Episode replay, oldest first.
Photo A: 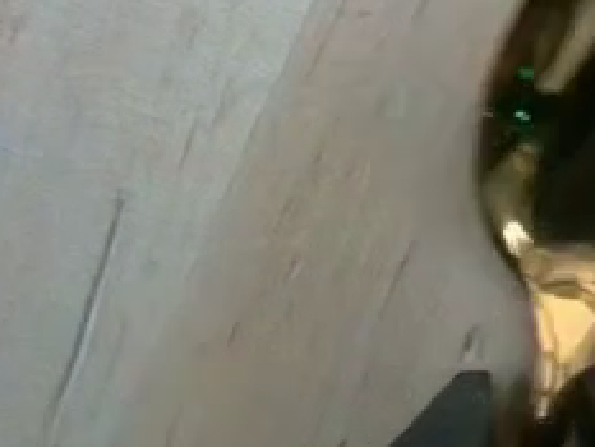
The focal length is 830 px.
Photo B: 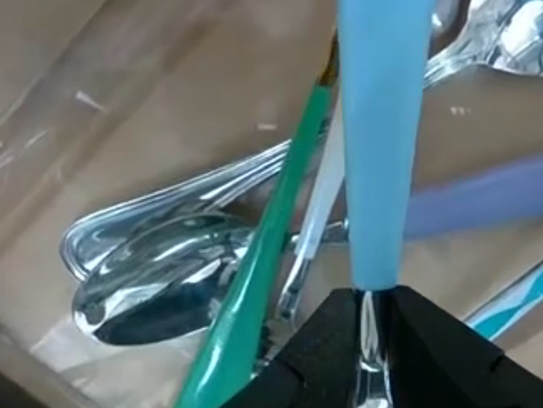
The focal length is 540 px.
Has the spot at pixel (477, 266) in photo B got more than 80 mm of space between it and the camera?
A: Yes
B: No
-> A
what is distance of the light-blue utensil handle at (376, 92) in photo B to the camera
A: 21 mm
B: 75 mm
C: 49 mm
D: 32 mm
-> B
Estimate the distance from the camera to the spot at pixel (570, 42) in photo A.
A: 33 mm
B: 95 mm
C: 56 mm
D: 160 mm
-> B
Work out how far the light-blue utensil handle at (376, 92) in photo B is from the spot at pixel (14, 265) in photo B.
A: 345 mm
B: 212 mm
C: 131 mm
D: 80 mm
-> C
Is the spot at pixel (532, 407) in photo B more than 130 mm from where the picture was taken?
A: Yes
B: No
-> B
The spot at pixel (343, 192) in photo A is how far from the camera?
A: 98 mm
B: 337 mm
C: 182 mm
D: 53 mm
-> A
